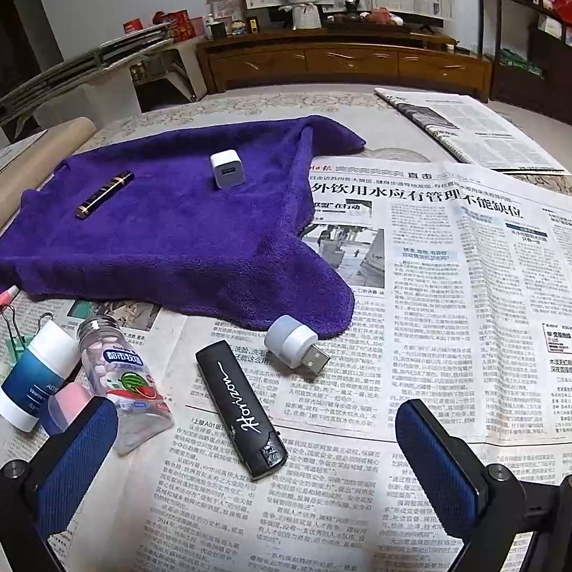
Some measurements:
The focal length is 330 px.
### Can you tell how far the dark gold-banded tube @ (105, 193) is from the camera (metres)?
0.325 m

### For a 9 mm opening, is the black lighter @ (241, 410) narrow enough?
No

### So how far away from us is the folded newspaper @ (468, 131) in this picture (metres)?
0.318 m

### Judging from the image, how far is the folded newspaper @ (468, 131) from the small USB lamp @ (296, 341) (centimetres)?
38.9 cm

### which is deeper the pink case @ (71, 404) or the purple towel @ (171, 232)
The purple towel

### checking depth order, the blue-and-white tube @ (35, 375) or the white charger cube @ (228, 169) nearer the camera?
The blue-and-white tube

